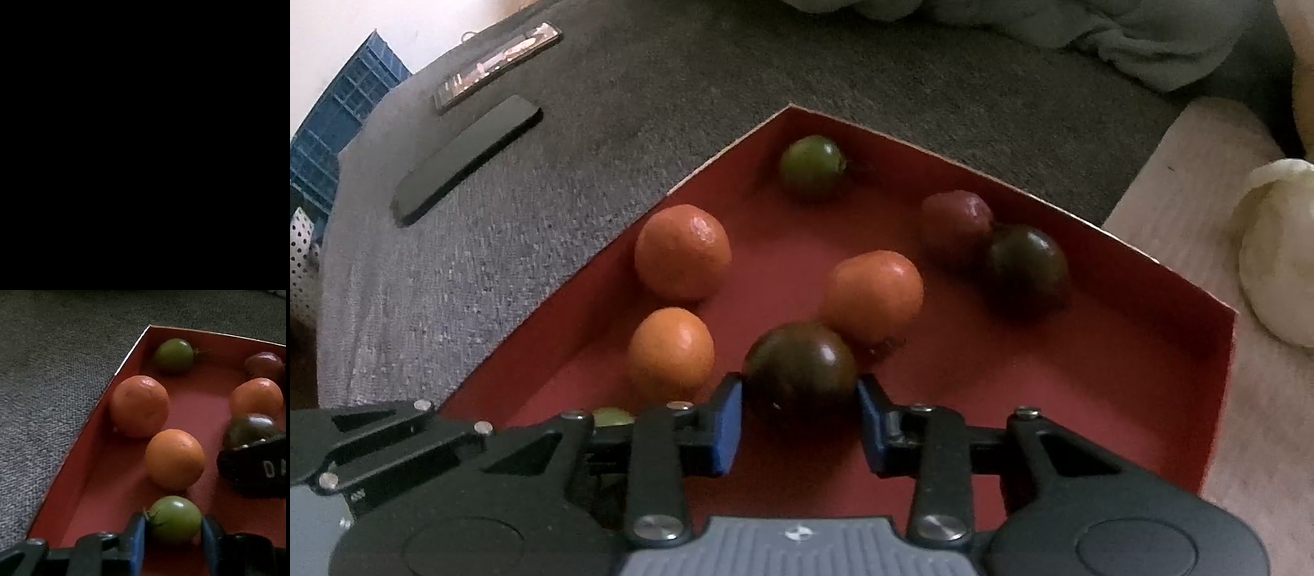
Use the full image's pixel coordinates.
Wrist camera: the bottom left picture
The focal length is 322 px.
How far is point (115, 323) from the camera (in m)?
0.330
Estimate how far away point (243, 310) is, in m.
0.379
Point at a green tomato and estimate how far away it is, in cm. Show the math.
Location: (176, 518)
Endpoints: (174, 495), (174, 545)
Size in pixels = 545 - 495 = 50 px
Real size: about 2.5 cm
Distance = focal length * real size / size in pixels = 322 * 2.5 / 50 = 16.1 cm
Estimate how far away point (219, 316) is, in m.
0.360
